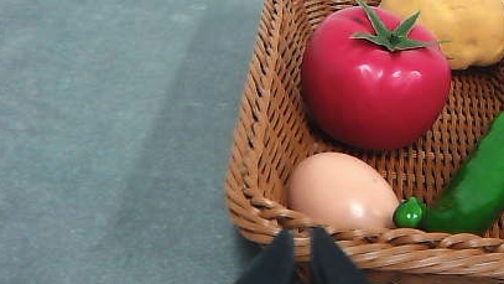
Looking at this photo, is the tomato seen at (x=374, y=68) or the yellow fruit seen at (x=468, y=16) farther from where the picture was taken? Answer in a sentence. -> Of the tomato seen at (x=374, y=68) and the yellow fruit seen at (x=468, y=16), the camera is farther from the yellow fruit.
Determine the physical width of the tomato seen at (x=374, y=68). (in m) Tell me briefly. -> The tomato seen at (x=374, y=68) is approximately 0.080 metres in width.
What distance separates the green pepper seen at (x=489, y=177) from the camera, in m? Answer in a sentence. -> The distance between the lens and the green pepper seen at (x=489, y=177) is 0.271 metres.
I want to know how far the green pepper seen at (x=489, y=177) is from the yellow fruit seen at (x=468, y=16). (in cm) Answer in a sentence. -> The Euclidean distance from the green pepper seen at (x=489, y=177) to the yellow fruit seen at (x=468, y=16) measures 14.4 centimetres.
